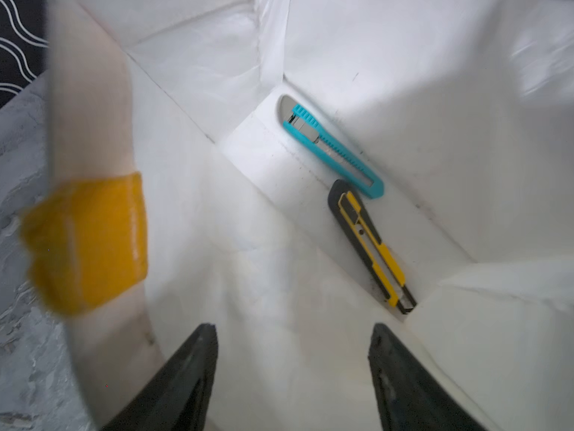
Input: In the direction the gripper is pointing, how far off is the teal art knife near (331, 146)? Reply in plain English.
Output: In the gripper's forward direction, the gap from the tips to the teal art knife near (331, 146) measures 229 millimeters.
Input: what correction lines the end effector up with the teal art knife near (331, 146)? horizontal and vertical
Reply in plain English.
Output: To aim the arm at the teal art knife near (331, 146), jog it 44 millimeters to the right and 5 millimeters up.
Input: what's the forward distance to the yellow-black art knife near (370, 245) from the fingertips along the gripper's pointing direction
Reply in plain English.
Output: The approach-axis offset between the TCP and the yellow-black art knife near (370, 245) is 164 millimeters.
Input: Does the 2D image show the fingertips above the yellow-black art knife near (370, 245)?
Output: No.
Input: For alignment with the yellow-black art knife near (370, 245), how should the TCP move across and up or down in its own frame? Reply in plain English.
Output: Aligning the claw with the yellow-black art knife near (370, 245) in the end effector's frame takes 85 millimeters to the right and 82 millimeters down.
